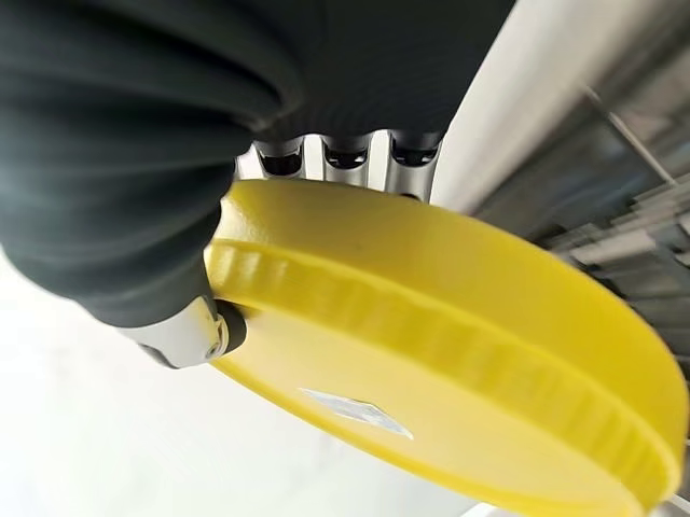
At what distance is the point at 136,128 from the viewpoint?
0.041 metres

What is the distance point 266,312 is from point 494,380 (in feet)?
0.201

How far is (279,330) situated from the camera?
10.9 centimetres

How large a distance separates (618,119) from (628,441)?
16.4 centimetres

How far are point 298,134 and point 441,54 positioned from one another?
0.132 feet

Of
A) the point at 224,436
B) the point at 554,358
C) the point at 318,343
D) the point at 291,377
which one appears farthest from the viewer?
the point at 224,436

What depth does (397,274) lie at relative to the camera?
8.4 centimetres

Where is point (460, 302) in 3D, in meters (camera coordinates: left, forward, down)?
(-0.031, 0.081, 0.006)

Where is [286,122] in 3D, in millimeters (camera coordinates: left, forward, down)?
(10, 82, -37)

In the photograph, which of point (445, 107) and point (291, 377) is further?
point (291, 377)

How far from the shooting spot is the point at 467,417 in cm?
11.3

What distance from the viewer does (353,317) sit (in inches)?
3.38

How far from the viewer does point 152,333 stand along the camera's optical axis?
74 mm

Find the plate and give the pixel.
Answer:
(453, 354)

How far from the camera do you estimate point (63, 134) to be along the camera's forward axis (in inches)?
1.45

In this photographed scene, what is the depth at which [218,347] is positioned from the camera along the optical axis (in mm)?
100

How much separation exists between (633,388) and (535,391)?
0.031 meters

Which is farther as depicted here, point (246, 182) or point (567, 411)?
point (246, 182)
